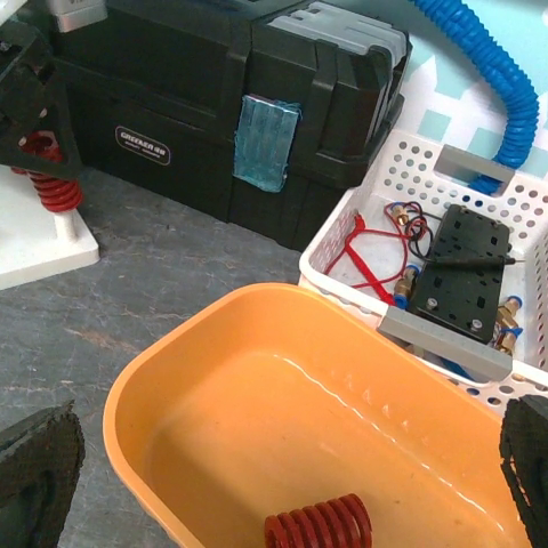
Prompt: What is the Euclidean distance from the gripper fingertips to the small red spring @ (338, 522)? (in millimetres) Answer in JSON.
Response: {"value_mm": 163}

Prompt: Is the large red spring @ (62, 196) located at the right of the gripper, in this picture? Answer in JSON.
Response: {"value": false}

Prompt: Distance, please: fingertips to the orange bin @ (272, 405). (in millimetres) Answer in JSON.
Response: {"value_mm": 210}

